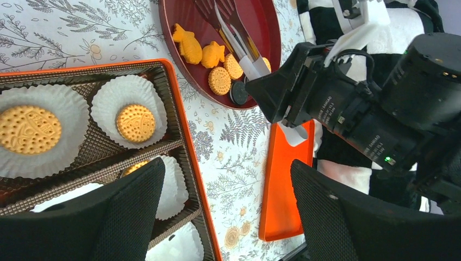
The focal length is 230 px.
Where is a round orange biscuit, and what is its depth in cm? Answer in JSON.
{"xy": [31, 130], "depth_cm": 21.9}
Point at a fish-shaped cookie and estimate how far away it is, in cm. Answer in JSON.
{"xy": [183, 36], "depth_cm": 34.9}
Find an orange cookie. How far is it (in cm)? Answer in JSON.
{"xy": [218, 77], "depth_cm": 40.1}
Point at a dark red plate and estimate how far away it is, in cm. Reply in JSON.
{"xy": [260, 25], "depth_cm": 51.4}
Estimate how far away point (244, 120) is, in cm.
47.7
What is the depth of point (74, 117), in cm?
24.5
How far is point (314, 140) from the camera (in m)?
0.69
